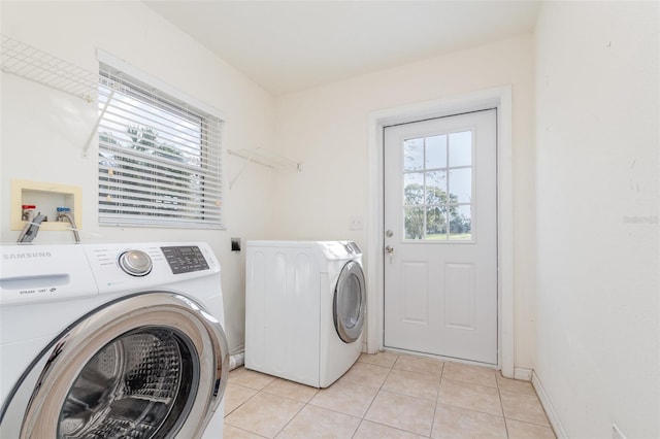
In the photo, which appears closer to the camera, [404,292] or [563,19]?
[563,19]

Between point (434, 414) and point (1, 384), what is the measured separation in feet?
5.75

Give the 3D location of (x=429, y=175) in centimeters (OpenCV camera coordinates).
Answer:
(83, -37, 252)

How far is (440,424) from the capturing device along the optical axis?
1.55 m

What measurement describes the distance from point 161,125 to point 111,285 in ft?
4.74

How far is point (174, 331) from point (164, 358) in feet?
0.52

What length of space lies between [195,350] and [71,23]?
168 cm

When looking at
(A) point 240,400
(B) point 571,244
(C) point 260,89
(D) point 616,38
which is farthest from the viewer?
(C) point 260,89

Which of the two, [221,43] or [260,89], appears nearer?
[221,43]

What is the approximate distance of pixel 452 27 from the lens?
2033 millimetres

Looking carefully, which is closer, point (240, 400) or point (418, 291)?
point (240, 400)

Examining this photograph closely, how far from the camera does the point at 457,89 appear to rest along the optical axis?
2.29 metres

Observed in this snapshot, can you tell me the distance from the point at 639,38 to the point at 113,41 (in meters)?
2.24

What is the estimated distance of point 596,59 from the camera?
3.47ft

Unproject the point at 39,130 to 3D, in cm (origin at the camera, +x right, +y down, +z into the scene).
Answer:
(-131, -40, 136)

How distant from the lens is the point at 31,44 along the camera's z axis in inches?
52.7

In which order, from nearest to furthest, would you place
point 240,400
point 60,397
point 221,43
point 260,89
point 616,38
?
point 60,397 → point 616,38 → point 240,400 → point 221,43 → point 260,89

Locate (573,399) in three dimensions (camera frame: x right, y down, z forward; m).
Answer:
(1.00, 0.74, 1.24)

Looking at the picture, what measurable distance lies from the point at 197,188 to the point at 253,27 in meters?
1.17

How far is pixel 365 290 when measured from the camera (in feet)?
7.89

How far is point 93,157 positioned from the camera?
155 cm

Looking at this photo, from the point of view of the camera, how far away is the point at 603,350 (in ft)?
3.22

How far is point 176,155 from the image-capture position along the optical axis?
205 centimetres
